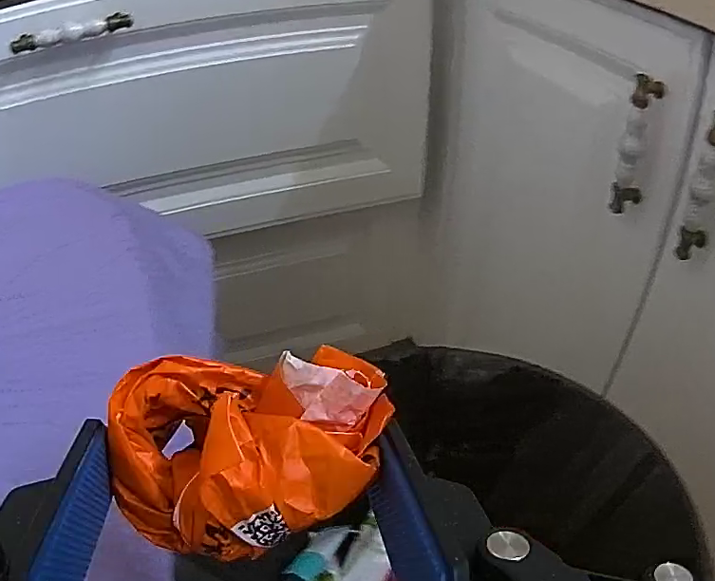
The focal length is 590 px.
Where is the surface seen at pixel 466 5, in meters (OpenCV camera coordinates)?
(0.135, -0.317, 0.598)

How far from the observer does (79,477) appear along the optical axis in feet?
0.285

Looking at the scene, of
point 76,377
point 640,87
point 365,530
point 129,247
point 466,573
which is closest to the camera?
point 466,573

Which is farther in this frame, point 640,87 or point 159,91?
point 159,91

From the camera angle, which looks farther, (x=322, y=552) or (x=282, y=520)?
(x=322, y=552)

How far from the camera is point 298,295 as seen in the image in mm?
853

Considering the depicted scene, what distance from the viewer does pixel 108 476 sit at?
0.103 m

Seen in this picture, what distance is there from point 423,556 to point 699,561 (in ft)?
0.794

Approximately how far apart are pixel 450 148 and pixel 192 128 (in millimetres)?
325

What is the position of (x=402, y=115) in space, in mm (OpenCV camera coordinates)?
(58, -208, 680)

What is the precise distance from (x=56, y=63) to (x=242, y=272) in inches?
15.23

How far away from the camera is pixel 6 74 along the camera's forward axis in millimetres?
466

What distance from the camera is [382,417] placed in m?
0.112

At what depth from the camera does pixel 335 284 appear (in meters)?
0.862

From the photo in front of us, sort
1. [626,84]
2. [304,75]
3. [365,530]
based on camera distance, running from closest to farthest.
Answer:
1. [365,530]
2. [626,84]
3. [304,75]

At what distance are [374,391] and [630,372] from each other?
0.474m

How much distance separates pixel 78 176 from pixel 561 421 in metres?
0.515

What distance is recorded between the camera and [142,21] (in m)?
0.495

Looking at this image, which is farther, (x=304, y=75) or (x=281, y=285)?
(x=281, y=285)

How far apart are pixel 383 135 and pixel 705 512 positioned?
53.8 centimetres

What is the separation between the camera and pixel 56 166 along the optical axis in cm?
54.3

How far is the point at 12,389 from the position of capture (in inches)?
8.15

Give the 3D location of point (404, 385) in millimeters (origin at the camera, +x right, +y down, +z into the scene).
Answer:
(29, 57, 350)
